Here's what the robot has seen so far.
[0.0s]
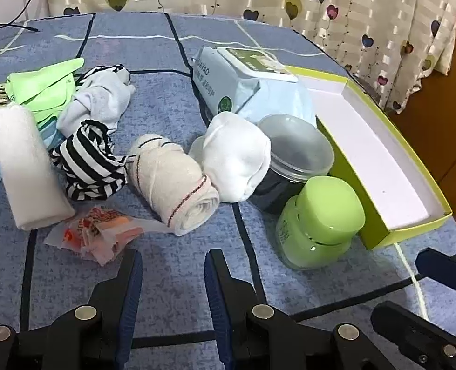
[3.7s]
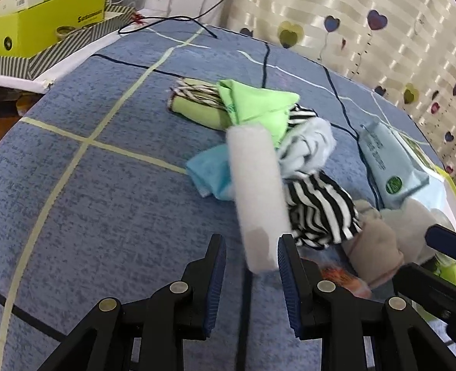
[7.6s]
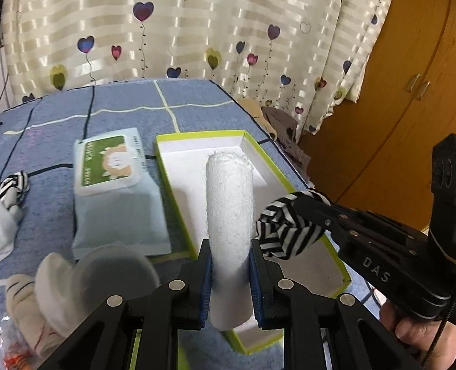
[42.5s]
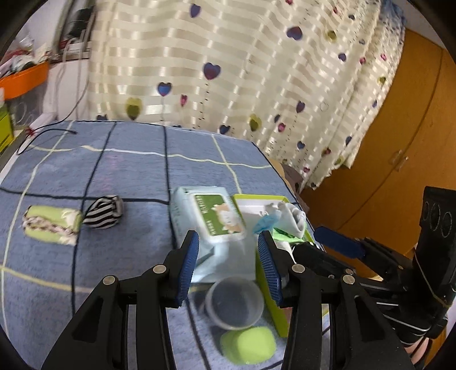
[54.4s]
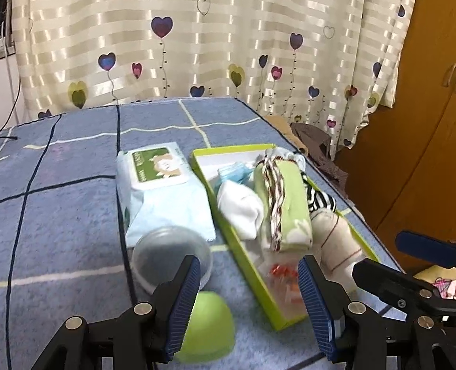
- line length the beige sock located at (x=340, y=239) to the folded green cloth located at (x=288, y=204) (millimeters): 74
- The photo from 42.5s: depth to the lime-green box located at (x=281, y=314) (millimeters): 202
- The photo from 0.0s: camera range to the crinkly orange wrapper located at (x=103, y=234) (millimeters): 156
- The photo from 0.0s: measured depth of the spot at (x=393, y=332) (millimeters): 112
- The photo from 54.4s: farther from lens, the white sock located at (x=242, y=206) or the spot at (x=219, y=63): spot at (x=219, y=63)
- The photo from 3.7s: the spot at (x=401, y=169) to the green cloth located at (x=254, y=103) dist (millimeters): 201
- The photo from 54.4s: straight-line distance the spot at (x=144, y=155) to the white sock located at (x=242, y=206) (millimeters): 140
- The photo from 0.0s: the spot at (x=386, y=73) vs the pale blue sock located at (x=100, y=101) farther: spot at (x=386, y=73)
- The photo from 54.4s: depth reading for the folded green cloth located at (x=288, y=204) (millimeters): 258
